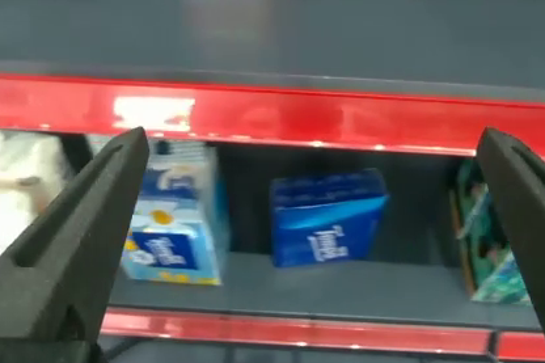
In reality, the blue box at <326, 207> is 6 in wide.
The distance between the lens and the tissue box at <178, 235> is 21 in.
